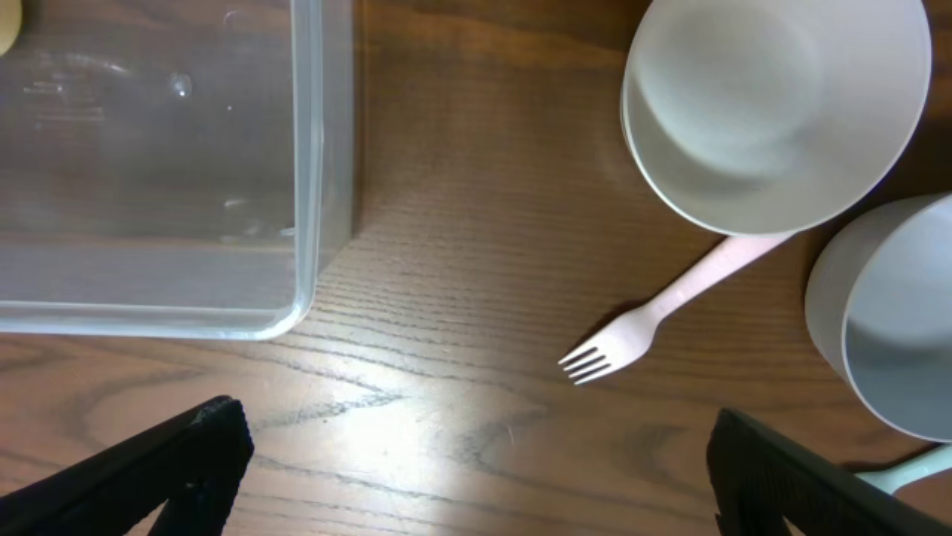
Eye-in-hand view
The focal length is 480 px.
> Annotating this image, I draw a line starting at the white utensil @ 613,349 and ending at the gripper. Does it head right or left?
Left
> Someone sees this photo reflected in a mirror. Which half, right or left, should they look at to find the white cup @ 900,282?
Left
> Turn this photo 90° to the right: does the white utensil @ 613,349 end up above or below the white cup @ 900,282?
Above
